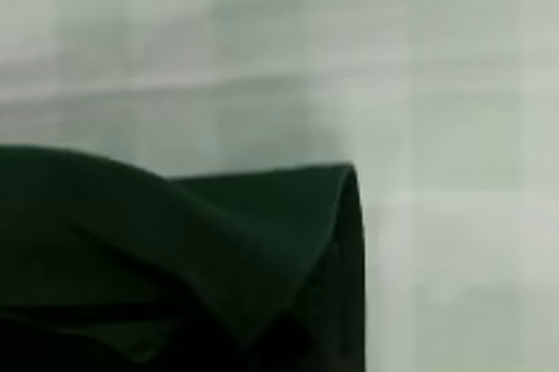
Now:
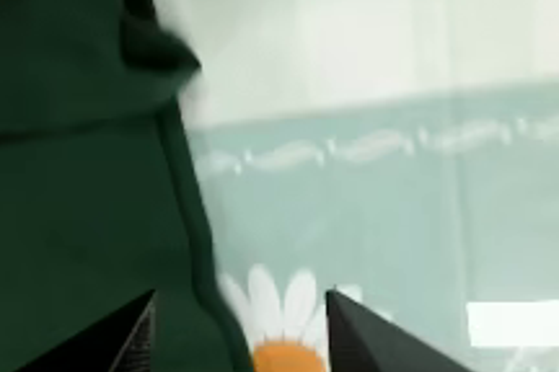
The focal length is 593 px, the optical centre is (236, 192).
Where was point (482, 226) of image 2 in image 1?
out of view
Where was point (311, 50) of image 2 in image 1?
out of view
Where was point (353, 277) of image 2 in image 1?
out of view
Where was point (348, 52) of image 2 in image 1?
out of view
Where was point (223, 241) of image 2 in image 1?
out of view
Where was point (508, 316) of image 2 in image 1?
out of view
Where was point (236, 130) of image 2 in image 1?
out of view
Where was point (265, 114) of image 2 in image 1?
out of view
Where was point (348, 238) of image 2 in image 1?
out of view
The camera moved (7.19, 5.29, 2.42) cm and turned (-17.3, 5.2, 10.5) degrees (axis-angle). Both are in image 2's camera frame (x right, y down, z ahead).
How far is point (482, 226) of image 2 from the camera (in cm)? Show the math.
In image 1: out of view, so can't triangulate
Depth by eye ~ 26.7 cm
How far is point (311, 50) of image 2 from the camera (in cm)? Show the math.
In image 1: out of view, so can't triangulate
Depth by eye ~ 24.6 cm
